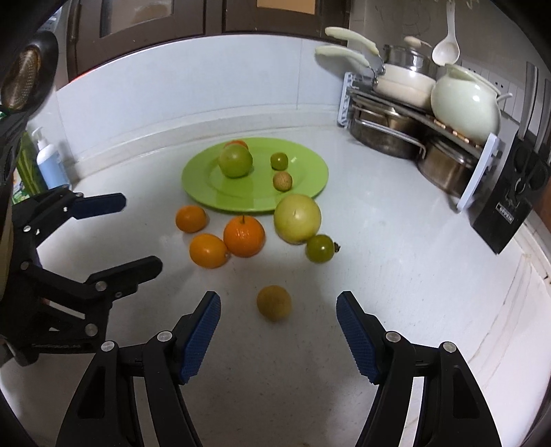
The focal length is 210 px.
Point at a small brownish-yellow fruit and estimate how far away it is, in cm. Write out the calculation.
Position in the image: (274, 304)
Edges: (267, 286), (281, 319)
Size in the image = √((281 - 267)² + (319 - 286)²) = 36 px
Physical size ≈ 2.9 cm
Depth = focal length · physical size / size in the image = 210 · 2.9 / 36 = 16.9 cm
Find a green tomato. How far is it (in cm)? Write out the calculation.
Position in the image: (320, 247)
Edges: (309, 239), (331, 259)
Size in the image = √((331 - 309)² + (259 - 239)²) = 30 px
Physical size ≈ 2.8 cm
Depth = focal length · physical size / size in the image = 210 · 2.8 / 30 = 19.6 cm
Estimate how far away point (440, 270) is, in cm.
20.5
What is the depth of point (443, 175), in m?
0.327
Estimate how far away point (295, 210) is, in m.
0.199
